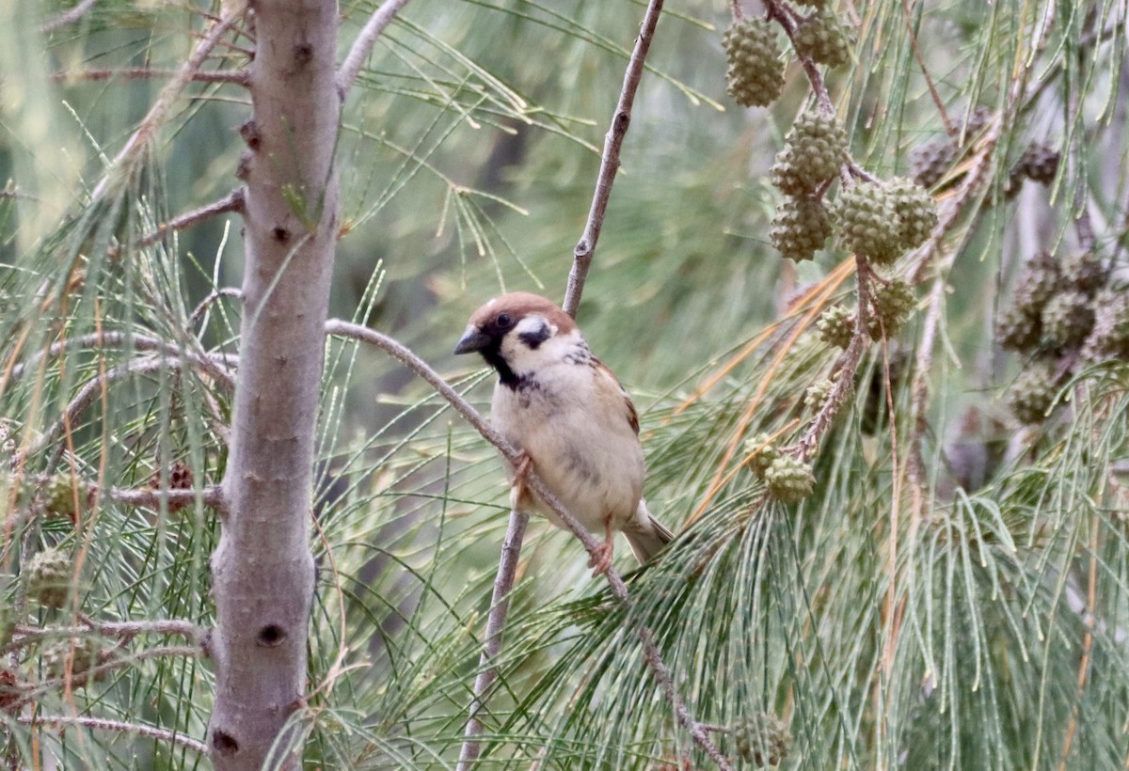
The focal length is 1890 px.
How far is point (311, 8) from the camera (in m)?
0.47
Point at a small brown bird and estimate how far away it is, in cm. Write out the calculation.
Location: (565, 421)
Endpoints: (496, 297), (643, 561)
Apparent span = √((643 - 496)² + (561 - 297)²) = 302 px
Actual span ≈ 11.5 cm
Depth = focal length × actual span / apparent span = 1890 × 11.5 / 302 = 72.0 cm
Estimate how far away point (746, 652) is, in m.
0.54
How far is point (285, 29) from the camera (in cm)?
46.6
